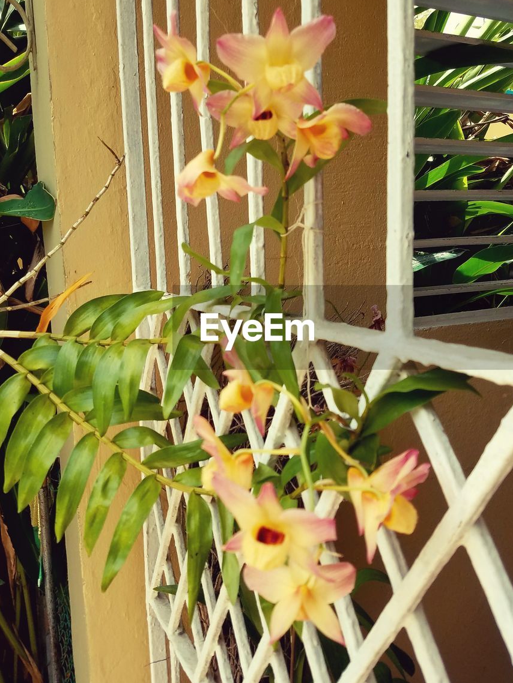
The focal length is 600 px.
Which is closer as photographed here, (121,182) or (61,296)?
(61,296)

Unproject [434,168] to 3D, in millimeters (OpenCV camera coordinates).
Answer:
(501, -486, 1672)

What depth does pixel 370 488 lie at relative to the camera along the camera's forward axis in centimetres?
38

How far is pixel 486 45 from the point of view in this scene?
120cm

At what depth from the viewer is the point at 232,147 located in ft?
1.57

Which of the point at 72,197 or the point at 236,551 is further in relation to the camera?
the point at 72,197

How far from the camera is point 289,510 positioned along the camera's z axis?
36 centimetres

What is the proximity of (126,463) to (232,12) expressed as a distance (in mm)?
936

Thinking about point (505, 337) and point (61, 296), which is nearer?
point (61, 296)

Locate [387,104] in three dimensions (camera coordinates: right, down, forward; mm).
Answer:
(105, -192, 478)

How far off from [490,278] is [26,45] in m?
1.36

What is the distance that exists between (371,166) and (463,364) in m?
1.10

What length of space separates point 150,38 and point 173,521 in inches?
28.4

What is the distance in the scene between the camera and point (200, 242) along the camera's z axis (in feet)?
3.98

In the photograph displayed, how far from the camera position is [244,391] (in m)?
0.45

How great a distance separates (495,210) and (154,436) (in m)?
1.30

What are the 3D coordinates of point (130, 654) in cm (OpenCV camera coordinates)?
(-25, 63, 121)

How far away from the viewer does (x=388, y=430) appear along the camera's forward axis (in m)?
1.39

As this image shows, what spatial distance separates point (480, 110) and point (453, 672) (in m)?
1.42

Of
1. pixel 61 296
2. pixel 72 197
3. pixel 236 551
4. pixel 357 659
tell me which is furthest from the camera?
pixel 72 197

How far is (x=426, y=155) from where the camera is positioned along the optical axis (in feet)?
5.23

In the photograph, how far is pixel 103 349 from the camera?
2.52ft

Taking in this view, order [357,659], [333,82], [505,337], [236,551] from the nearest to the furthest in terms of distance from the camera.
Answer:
[236,551], [357,659], [333,82], [505,337]
